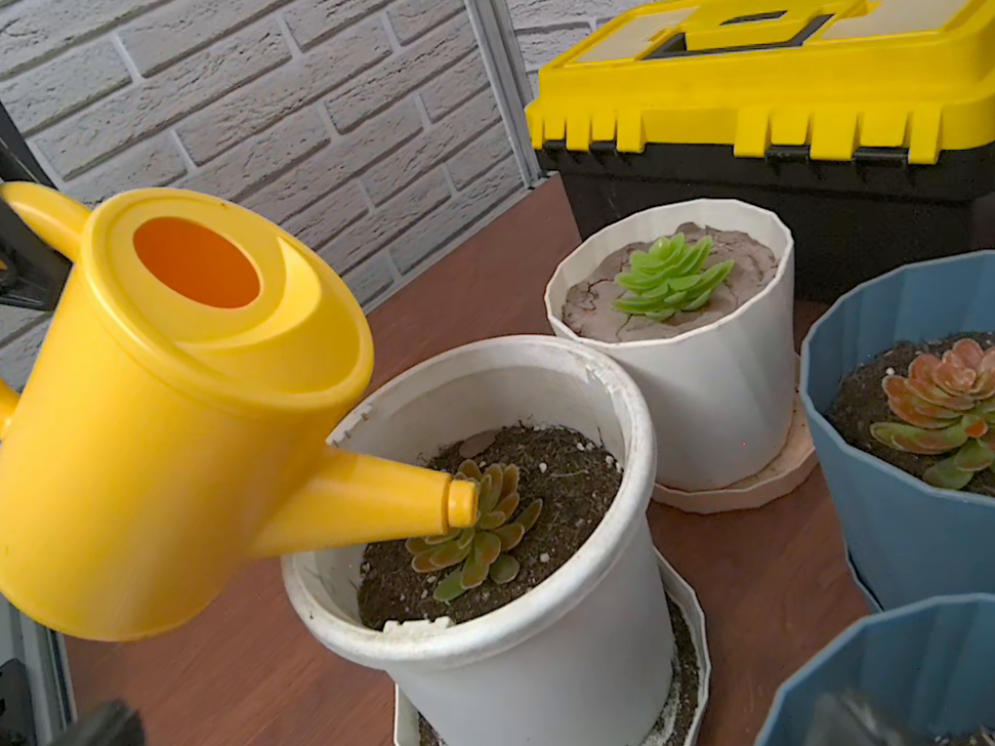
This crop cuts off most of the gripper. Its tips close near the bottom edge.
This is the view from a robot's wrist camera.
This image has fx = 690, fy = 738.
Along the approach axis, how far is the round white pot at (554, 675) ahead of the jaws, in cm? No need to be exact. 12 centimeters
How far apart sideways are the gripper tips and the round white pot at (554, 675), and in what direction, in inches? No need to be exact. 1 inch to the right
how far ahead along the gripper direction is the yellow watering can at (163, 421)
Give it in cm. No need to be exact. 9 centimeters
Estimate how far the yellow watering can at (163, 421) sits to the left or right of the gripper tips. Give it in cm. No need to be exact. 9 centimeters to the left
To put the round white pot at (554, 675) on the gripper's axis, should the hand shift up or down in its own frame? down
